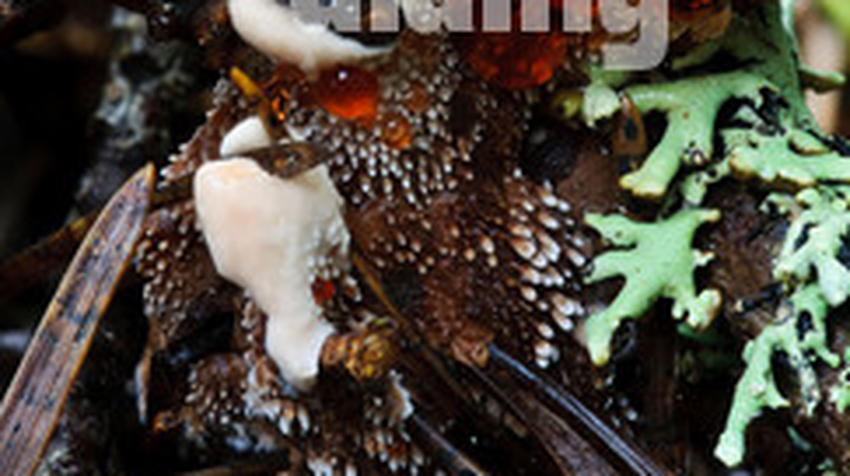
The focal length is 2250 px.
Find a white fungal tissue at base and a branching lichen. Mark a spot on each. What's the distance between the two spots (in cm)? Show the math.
White fungal tissue at base: at (274, 250), depth ≈ 12.8 cm
Branching lichen: at (813, 246), depth ≈ 12.6 cm
Difference across the image ≈ 3.0 cm
Depth difference = 12.8 - 12.6 = 0.2 cm
Total distance = √(difference across the image² + depth difference²) = √(3.0² + 0.2²) = 3.0 cm
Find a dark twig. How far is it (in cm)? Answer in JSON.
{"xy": [57, 355], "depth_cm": 13.1}
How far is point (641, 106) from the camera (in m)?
0.13
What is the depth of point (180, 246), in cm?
13.5
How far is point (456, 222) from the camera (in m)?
0.13
